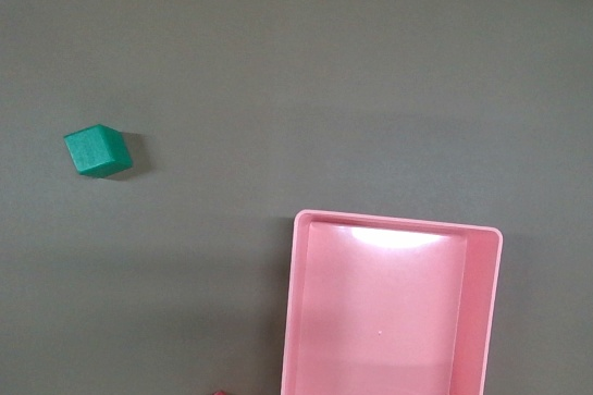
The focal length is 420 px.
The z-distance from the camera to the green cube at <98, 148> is twenty inches.
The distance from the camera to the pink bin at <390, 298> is twenty-three inches.
